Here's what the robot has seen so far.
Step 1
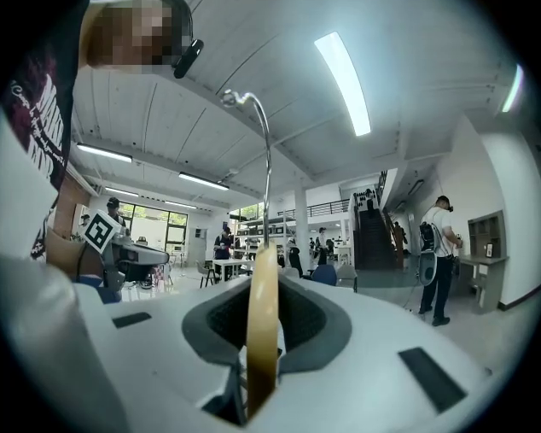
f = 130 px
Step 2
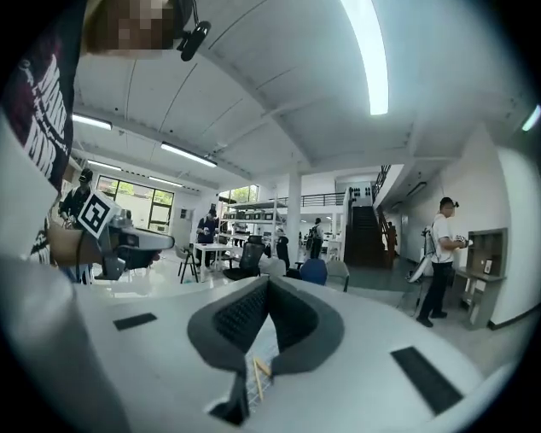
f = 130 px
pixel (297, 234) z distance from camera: 2.82 m.
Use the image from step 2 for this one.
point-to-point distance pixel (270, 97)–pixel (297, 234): 2.52 m.
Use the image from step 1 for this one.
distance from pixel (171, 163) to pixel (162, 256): 3.06 m.
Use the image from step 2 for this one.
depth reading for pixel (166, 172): 3.34 m.
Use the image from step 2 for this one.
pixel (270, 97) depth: 1.30 m.
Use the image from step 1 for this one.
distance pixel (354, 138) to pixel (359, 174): 0.91 m.
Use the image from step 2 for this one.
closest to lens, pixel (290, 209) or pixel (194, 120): Pixel (194, 120).
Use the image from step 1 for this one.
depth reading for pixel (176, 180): 3.13 m.
